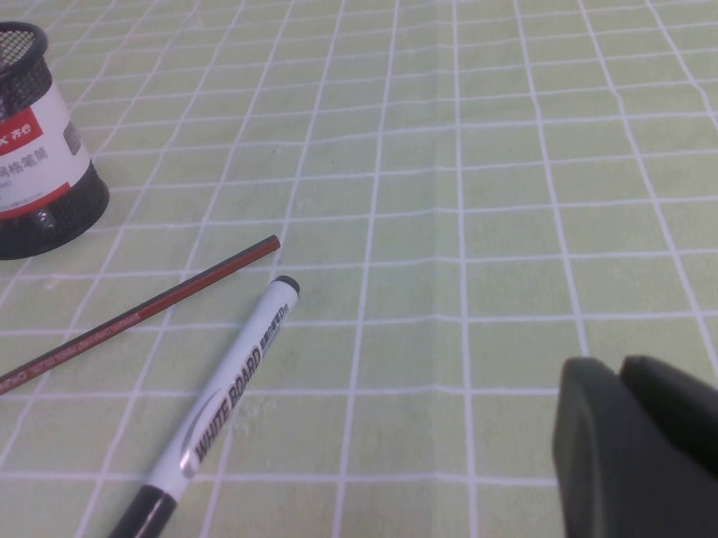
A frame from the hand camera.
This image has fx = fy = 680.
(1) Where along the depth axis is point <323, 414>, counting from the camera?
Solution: 271mm
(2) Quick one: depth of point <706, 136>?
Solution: 366mm
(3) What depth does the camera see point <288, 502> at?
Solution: 245mm
